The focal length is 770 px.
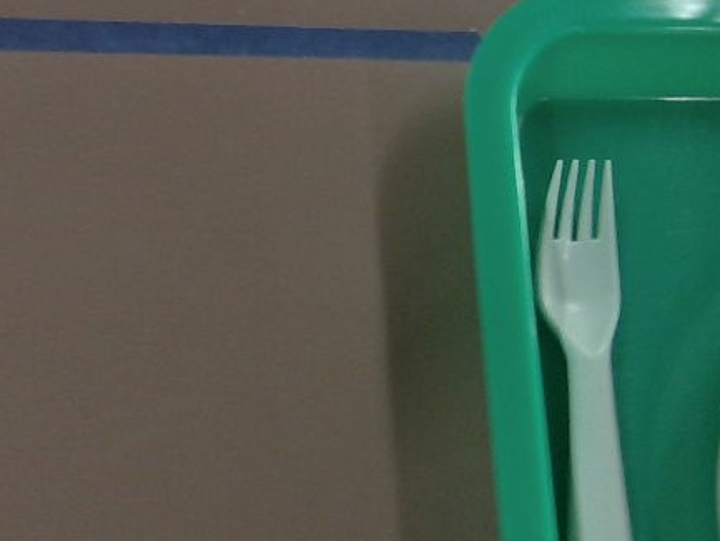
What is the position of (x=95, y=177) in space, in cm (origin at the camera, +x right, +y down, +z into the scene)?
(-7.8, -2.8, 22.6)

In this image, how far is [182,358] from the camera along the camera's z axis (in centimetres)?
22.6

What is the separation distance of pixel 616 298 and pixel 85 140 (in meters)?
0.164

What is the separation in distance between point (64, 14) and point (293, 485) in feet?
0.511

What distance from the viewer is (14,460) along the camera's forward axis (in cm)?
21.8

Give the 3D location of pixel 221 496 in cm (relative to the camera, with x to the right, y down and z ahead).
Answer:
(-4.0, 6.5, 22.5)

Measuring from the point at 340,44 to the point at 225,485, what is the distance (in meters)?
0.137

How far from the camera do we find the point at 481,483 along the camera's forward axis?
0.234m

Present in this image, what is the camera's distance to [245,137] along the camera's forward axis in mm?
232

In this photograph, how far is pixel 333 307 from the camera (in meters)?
0.233

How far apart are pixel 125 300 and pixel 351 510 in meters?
0.090

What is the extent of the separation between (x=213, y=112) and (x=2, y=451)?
4.53 inches

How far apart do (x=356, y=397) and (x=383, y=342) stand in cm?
1.8

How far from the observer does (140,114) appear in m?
0.229

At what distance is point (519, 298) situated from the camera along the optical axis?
197 mm

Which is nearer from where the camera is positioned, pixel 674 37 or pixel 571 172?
pixel 674 37

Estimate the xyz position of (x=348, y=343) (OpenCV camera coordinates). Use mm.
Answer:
(-4, 22, 233)

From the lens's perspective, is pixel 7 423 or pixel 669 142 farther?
pixel 669 142

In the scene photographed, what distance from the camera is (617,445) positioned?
22.7 centimetres

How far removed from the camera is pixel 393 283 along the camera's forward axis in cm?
23.5
